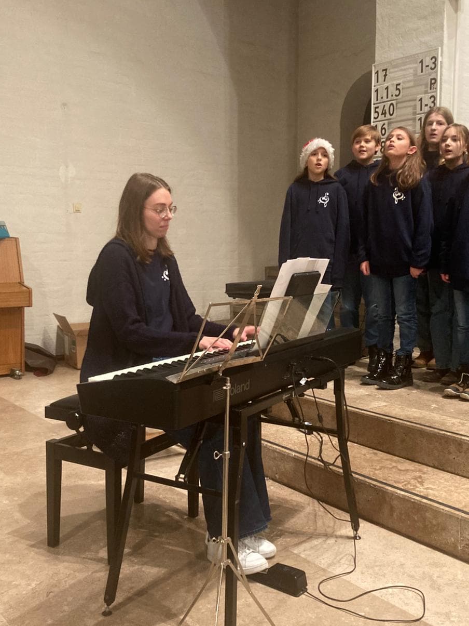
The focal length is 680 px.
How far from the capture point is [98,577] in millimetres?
2332

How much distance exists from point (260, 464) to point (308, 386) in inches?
15.6

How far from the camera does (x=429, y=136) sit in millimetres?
4101

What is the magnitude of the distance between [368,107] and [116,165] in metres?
2.87

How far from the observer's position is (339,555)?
251cm

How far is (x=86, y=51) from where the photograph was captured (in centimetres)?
633

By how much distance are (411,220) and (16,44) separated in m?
3.97

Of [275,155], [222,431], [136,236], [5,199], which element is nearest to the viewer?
[222,431]

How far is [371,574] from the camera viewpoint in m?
2.36

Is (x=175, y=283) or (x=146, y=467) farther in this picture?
(x=146, y=467)

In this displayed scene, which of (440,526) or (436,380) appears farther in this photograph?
(436,380)

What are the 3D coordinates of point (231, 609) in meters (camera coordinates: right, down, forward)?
(-0.01, 0.82, 1.88)

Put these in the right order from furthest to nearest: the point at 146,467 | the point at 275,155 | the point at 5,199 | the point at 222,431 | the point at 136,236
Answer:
the point at 275,155 > the point at 5,199 > the point at 146,467 > the point at 136,236 > the point at 222,431

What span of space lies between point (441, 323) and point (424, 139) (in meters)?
1.13

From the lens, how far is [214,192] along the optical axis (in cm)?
746

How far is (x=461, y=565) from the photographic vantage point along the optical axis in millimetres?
2435

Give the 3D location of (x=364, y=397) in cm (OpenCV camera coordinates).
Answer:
(69, 45, 364)

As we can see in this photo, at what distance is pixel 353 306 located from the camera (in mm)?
4351

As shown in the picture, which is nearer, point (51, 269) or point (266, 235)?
point (51, 269)

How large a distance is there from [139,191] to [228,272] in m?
5.15

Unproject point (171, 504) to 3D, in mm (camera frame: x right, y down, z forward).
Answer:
(-274, 839, 2982)

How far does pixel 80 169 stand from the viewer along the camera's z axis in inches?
252

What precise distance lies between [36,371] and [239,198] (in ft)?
10.4
